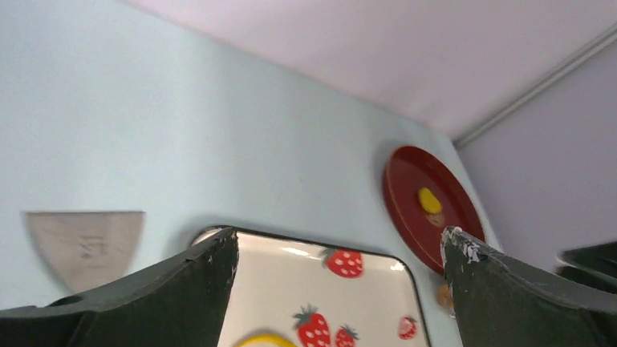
On which side, left or right, of the fingers is the strawberry-print tray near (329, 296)?
[A] left [B] right
A
What is the projected distance from the fingertips to the strawberry-print tray along the approach direction?
[A] 10.4 centimeters [B] 6.8 centimeters
A
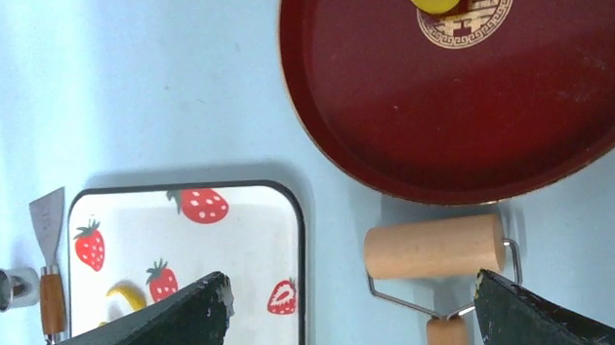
On which side, left or right, of the fingers is the dark red plate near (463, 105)?
[A] left [B] right
B
What is the projected distance from the fingertips to the dark red plate along the approach direction?
[A] 18.2 centimeters [B] 73.3 centimeters [C] 9.1 centimeters [D] 36.5 centimeters
A
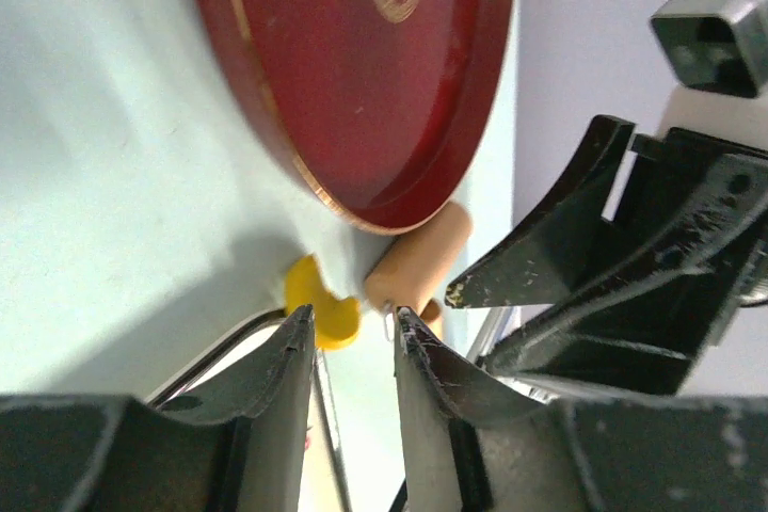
What is the projected distance from the fingertips to the dark red plate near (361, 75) along the approach direction?
[A] 8.0 centimeters [B] 44.9 centimeters [C] 25.2 centimeters [D] 14.2 centimeters
D
